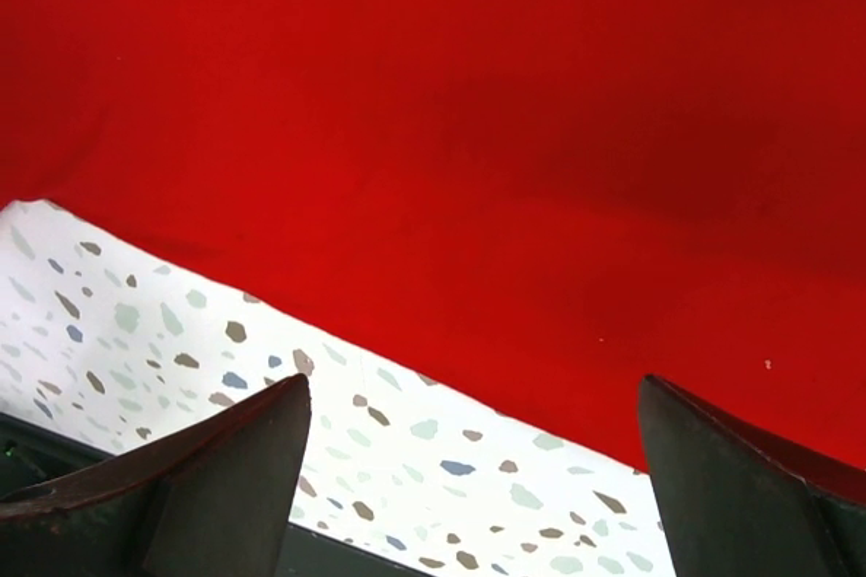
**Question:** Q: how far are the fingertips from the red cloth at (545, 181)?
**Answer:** It's 0.074 meters.

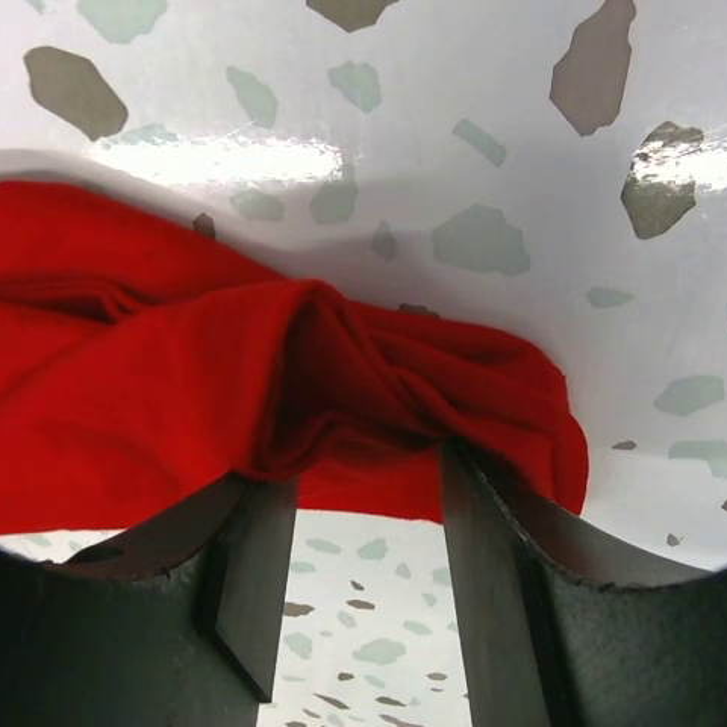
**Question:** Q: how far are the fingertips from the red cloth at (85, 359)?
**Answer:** It's 0.070 meters.

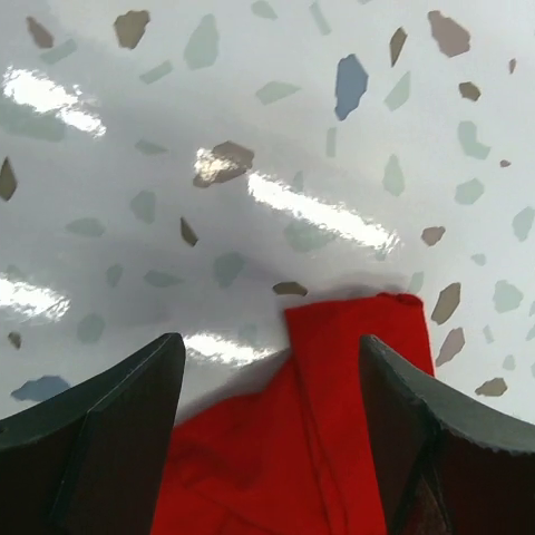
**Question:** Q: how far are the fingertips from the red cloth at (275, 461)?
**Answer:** It's 0.069 meters.

